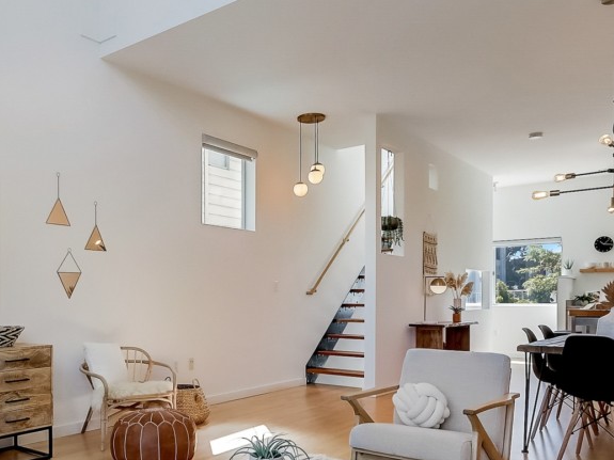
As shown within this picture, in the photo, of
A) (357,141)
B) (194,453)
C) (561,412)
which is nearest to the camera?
(194,453)

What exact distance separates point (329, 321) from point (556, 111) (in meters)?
3.51

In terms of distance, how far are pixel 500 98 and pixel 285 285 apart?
2.94 m

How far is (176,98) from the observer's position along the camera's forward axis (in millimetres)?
5993

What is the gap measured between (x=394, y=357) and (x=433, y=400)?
12.7ft

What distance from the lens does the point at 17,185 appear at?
174 inches

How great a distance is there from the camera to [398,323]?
746 centimetres

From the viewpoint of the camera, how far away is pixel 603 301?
10328 mm

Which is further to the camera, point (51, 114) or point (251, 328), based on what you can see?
point (251, 328)

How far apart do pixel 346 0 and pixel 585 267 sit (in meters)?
8.30

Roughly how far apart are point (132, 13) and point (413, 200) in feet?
13.7

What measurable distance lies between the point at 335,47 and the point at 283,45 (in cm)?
42

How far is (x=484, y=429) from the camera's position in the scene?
3140mm

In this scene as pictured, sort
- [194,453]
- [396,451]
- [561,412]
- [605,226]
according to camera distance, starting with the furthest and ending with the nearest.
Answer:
1. [605,226]
2. [561,412]
3. [194,453]
4. [396,451]

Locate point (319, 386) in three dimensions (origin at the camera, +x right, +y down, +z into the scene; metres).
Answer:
(0.14, 1.88, 7.43)

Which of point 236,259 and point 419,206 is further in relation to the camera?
point 419,206

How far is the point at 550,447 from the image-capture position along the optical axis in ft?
15.5

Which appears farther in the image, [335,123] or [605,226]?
[605,226]

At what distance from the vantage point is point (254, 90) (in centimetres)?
617

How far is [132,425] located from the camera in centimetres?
381

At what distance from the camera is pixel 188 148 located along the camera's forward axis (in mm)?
6046

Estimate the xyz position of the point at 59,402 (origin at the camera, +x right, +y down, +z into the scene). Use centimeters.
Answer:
(-194, 135, 457)

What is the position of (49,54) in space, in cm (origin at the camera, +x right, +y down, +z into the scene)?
(-199, -134, 477)
